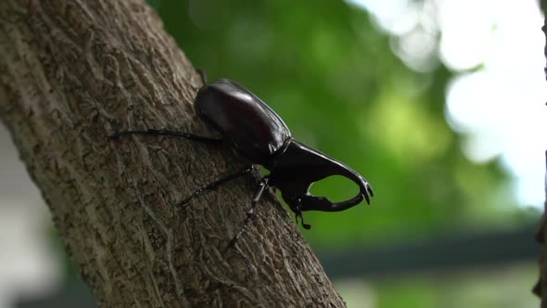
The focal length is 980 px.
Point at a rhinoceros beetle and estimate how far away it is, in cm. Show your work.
Position in the image: (265, 150)
Opposite edges: (195, 106), (369, 202)
Size in pixels = sqrt((369 - 195)**2 + (202 - 106)**2) = 199 px
Real size ~ 5.8 cm
Depth = focal length * real size / size in pixels = 980 * 5.8 / 199 = 28.6 cm
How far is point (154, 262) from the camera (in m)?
0.243
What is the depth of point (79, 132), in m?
0.262
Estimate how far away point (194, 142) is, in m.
0.261
